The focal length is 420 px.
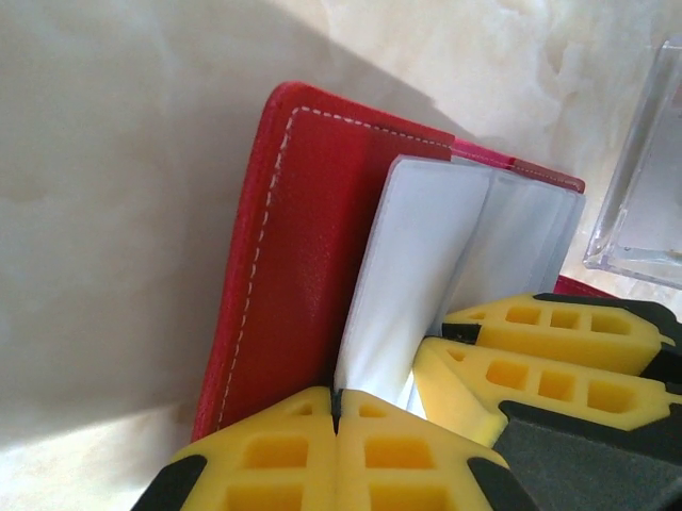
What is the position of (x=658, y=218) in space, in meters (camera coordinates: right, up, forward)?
(0.154, 0.019, 0.196)

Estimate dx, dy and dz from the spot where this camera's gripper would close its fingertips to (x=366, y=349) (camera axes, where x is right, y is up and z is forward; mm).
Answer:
(7, 13, 5)

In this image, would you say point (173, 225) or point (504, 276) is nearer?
point (173, 225)

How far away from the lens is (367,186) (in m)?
0.084

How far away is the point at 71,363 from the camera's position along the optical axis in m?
0.075

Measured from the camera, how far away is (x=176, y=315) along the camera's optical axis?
8.4cm

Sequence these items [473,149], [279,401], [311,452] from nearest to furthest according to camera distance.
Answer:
[311,452] → [279,401] → [473,149]

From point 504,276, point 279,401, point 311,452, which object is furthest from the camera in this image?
point 504,276

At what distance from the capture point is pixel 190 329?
87 mm

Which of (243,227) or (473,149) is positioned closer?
(243,227)

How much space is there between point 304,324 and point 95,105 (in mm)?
52

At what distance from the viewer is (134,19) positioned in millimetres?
60

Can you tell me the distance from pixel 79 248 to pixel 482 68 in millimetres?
103

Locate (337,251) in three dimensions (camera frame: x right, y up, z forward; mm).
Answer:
(1, 1, 85)

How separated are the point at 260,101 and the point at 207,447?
0.060 meters

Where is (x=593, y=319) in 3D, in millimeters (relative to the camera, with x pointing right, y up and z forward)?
(80, -19, 128)

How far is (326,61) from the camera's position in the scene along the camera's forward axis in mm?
82

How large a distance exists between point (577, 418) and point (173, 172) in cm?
9.7

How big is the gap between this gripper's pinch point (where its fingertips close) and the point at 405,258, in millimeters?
38

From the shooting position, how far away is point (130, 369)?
8.2cm

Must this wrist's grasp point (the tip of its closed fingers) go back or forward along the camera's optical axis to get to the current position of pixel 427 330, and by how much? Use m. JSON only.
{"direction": "forward", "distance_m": 0.032}

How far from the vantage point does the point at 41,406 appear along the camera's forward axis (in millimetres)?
75

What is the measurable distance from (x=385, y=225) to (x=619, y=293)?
270mm

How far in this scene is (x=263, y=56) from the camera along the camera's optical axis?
7.4 centimetres

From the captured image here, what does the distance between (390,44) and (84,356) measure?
87 mm

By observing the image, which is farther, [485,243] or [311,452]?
[485,243]

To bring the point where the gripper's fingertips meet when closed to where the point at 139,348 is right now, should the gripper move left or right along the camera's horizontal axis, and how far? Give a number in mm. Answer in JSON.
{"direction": "left", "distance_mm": 39}
